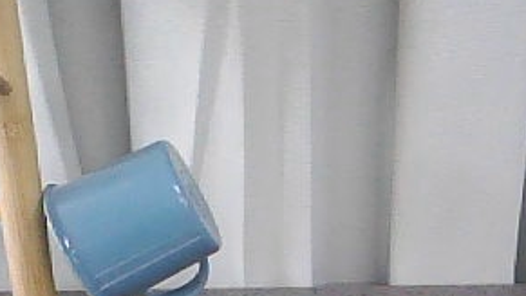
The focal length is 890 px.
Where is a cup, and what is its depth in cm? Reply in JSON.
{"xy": [134, 222], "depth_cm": 44.4}
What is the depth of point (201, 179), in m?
0.627
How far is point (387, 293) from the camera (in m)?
0.665
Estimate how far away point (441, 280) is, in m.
0.677
